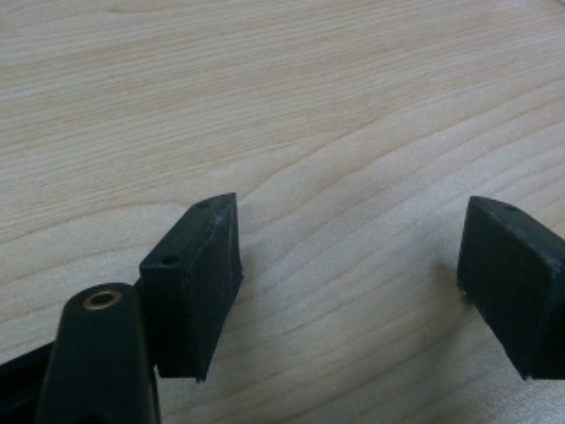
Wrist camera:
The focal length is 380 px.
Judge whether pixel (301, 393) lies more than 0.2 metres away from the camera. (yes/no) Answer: no
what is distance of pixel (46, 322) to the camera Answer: Close to 0.106 metres.
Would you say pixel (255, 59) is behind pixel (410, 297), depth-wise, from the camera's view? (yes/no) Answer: yes
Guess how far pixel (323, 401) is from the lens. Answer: I'd estimate 0.091 metres.
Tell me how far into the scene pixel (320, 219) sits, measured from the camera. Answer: 0.114 metres or so.
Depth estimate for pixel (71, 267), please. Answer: Pixel (71, 267) sits about 0.113 metres away.
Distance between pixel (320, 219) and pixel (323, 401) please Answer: That's roughly 0.049 metres.
